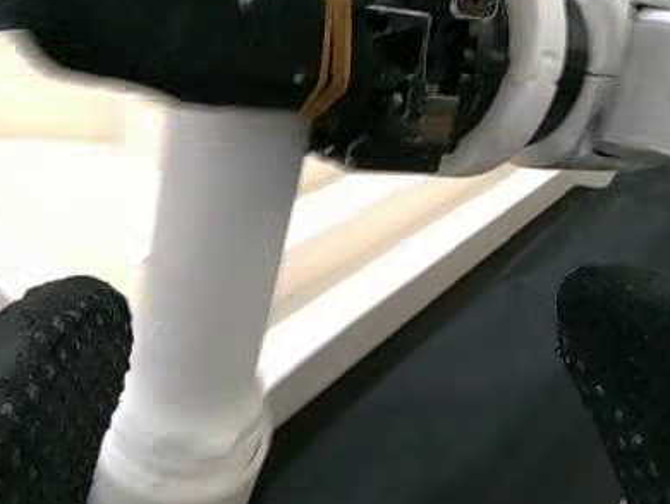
How far does the point at column 517, row 243 lie from the point of view of this shot?
A) 10.6 inches B) 17.1 inches C) 27.7 inches D) 6.6 inches
B
What's the depth to the point at column 464, row 269?
A) 14.4 inches B) 7.4 inches C) 3.8 inches
A
At what distance from the camera does the point at column 588, row 334 appear?
A) 2.4 inches B) 3.8 inches
B
I'd like the distance from the camera to the point at column 157, row 482.
A) 7.3 inches B) 14.6 inches C) 3.6 inches
A
How far does the camera sit from the point at column 311, row 331?
A) 5.6 inches B) 3.0 inches C) 10.4 inches
C
